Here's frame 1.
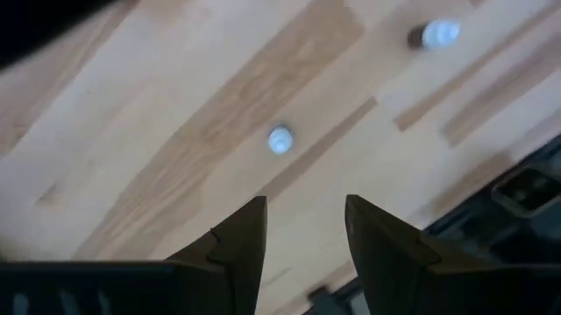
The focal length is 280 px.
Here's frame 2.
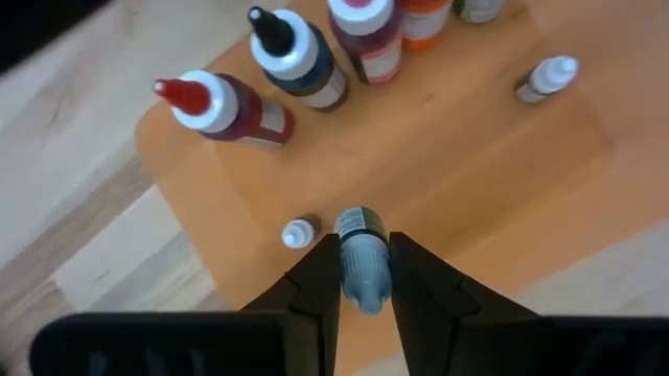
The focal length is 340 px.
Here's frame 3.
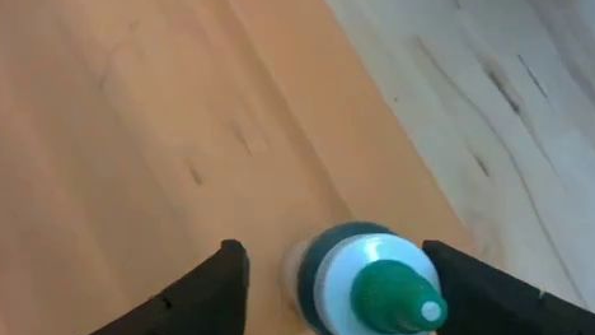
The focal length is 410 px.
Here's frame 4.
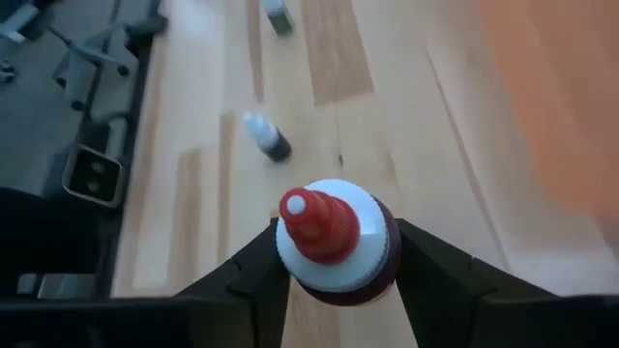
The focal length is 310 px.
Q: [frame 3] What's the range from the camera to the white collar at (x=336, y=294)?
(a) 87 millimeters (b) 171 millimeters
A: a
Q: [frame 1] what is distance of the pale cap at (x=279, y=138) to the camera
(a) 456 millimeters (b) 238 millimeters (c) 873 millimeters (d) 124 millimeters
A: b
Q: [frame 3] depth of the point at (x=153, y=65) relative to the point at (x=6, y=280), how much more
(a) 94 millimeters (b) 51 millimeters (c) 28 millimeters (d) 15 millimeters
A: c
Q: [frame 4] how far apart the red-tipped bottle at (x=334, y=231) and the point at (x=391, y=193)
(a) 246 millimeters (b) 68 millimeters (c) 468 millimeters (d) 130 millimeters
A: d
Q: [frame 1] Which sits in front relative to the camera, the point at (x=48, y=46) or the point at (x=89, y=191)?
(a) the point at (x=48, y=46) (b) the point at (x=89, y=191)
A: a
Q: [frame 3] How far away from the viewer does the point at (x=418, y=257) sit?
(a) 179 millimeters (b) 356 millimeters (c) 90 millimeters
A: c
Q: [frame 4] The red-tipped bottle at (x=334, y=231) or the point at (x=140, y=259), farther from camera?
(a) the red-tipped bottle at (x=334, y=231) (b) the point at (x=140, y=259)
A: b
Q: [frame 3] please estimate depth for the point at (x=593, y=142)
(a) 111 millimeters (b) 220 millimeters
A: b
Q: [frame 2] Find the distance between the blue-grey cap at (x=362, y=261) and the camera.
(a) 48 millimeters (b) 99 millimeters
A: b
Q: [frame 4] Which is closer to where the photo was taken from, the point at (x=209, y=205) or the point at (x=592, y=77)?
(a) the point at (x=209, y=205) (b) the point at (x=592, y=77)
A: b
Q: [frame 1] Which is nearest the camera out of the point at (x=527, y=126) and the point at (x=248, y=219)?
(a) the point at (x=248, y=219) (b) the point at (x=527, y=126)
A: a
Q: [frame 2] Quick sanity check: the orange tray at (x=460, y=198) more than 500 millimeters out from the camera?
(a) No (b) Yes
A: a
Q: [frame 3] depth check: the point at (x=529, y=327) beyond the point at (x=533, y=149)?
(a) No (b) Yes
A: a
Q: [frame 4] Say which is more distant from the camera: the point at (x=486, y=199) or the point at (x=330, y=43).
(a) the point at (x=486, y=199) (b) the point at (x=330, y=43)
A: b
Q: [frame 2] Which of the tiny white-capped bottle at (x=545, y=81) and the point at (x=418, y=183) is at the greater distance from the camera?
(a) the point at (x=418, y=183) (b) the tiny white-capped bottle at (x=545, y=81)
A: a
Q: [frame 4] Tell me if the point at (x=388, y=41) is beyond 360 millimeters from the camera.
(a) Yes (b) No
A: b
